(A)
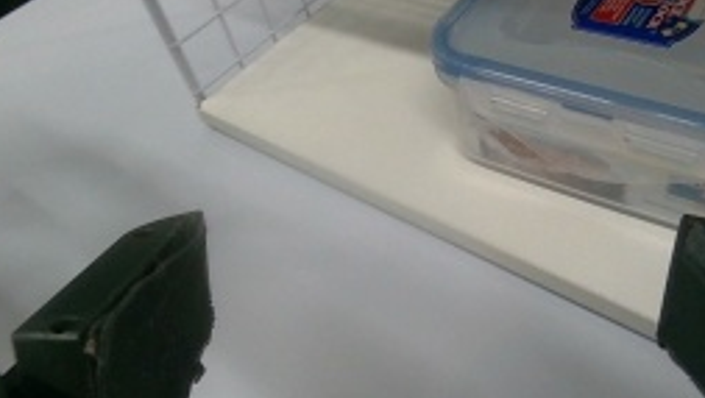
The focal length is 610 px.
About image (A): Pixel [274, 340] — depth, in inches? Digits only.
8.4
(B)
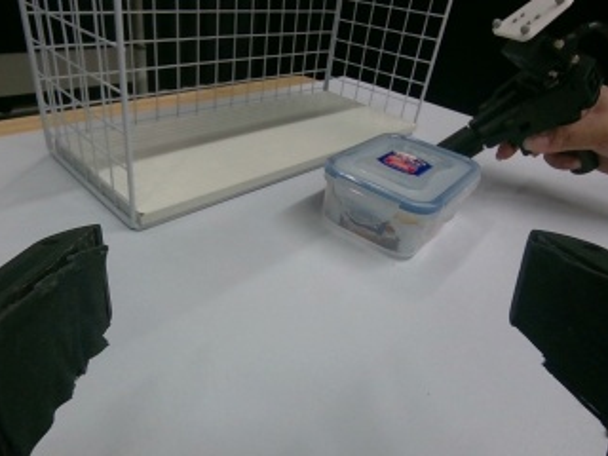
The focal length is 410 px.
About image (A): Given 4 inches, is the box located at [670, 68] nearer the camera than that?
No.
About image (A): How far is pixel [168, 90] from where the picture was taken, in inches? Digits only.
13.3
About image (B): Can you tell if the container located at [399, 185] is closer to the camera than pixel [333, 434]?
No.
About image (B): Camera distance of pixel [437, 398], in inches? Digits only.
8.5
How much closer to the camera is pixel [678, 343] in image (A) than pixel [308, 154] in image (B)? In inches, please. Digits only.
13.0
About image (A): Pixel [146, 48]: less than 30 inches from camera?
Yes.
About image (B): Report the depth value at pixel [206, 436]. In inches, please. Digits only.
7.0
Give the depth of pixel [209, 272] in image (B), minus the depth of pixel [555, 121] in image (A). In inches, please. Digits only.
3.4
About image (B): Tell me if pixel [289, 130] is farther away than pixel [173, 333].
Yes.
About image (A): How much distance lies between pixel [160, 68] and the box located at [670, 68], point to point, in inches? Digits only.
10.9
